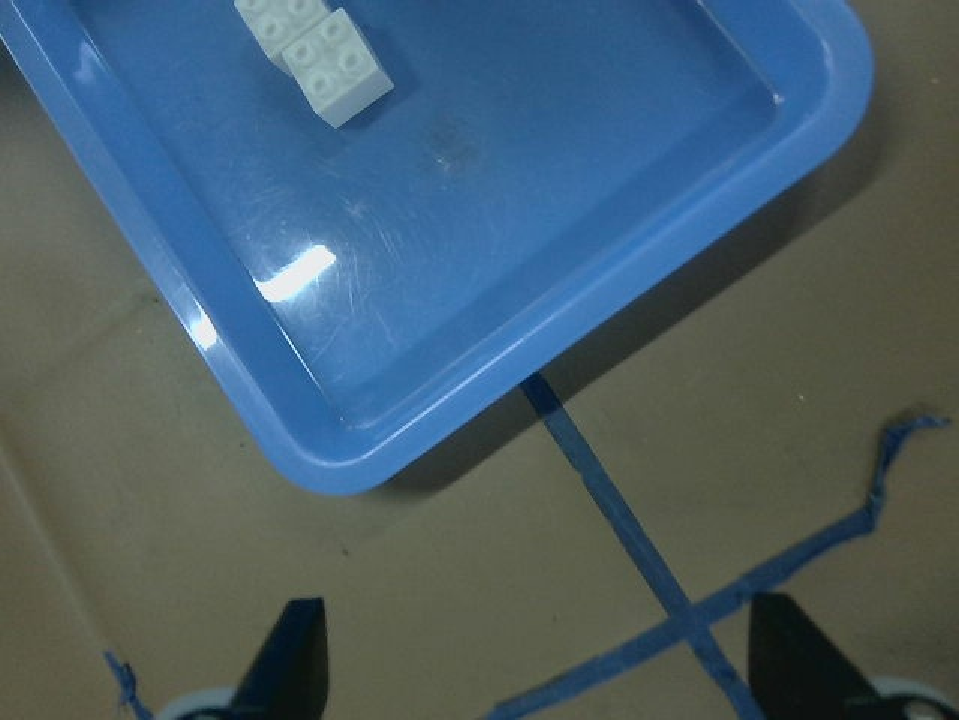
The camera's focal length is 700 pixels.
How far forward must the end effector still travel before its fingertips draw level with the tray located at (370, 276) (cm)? 15.1 centimeters more.
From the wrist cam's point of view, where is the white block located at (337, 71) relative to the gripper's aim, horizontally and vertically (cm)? Move 7.2 centimeters left and 16.1 centimeters up to align with the white block located at (337, 71).
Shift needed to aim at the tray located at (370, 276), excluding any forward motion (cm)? Just 6.1 centimeters left and 7.8 centimeters up.
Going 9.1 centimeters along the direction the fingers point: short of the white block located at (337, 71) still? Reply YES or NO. YES.
